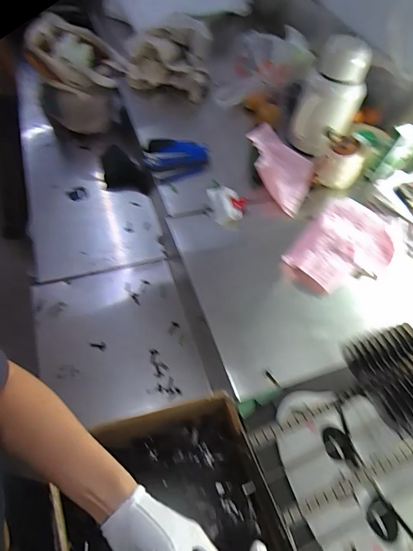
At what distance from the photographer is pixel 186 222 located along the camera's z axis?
775 millimetres

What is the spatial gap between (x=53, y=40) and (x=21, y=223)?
88.1 centimetres

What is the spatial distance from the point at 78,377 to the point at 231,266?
41.3 centimetres

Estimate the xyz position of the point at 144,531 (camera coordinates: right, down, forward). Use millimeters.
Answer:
(-58, 243, 331)

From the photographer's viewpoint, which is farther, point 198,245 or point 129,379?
point 198,245

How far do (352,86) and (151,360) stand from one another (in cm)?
73.5

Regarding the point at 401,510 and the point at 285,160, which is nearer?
the point at 401,510

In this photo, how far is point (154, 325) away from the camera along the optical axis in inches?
28.75

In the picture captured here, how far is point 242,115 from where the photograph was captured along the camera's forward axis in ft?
3.182

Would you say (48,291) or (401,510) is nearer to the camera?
(401,510)

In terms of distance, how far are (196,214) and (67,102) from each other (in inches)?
22.63

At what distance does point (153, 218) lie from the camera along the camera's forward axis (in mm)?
904

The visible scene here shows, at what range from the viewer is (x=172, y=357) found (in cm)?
69.4

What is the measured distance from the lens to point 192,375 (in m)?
0.671

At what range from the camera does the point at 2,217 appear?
62.15 inches

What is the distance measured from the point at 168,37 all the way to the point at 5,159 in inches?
35.11

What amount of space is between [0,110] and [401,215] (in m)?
1.393

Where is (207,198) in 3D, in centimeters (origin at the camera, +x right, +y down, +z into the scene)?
(0.2, -17.3, 78.0)

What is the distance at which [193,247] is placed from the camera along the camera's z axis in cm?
84.6

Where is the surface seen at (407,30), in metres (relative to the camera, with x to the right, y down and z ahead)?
(0.578, -0.703, 1.004)

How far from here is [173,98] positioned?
1011 mm

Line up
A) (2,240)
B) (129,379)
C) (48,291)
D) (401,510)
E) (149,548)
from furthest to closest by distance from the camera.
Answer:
(2,240)
(48,291)
(129,379)
(401,510)
(149,548)

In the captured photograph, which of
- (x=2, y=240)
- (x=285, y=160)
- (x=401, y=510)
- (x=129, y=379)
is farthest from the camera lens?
(x=2, y=240)
